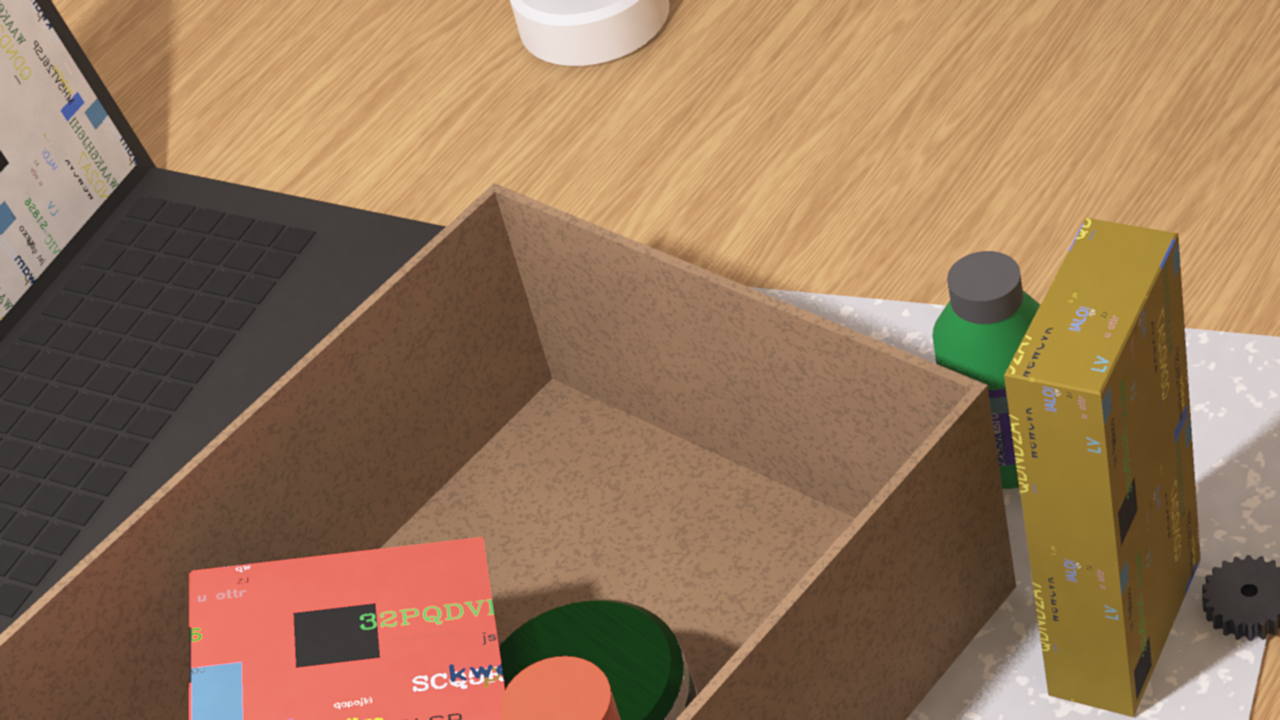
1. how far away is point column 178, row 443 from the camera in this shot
122.6cm
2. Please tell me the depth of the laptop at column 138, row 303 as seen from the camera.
130.3cm
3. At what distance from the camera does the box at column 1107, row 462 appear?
91.9cm
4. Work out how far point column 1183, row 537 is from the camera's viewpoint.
103.6cm
